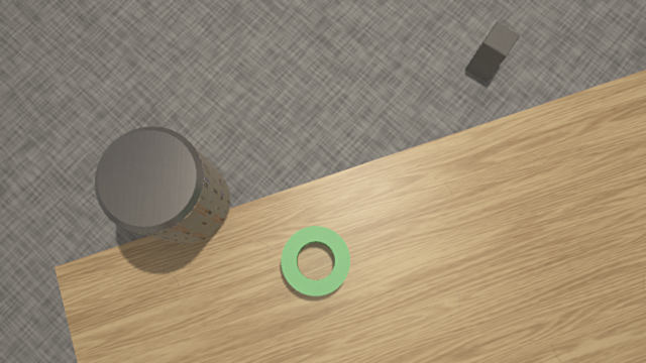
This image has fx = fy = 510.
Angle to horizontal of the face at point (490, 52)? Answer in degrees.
89
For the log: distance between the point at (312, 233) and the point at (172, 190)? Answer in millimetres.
131
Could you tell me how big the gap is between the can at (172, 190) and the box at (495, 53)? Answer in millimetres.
242
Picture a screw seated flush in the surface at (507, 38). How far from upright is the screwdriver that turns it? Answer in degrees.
0
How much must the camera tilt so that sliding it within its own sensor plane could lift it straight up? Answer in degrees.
79
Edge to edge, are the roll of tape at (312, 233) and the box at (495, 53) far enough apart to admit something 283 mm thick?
Nope
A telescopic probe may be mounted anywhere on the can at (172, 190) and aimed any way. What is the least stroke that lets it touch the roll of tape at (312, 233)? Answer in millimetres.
58
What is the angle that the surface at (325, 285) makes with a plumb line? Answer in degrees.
90
